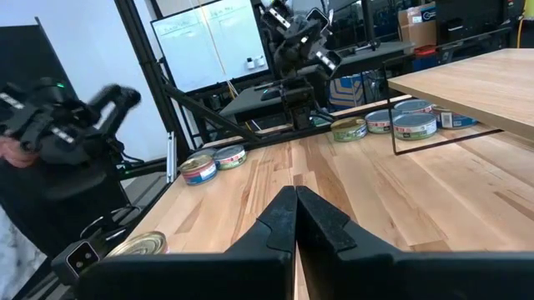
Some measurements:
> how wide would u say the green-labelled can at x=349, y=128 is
The real-world width of the green-labelled can at x=349, y=128 is close to 78 mm.
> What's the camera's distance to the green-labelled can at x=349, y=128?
The image puts the green-labelled can at x=349, y=128 at a depth of 645 mm.
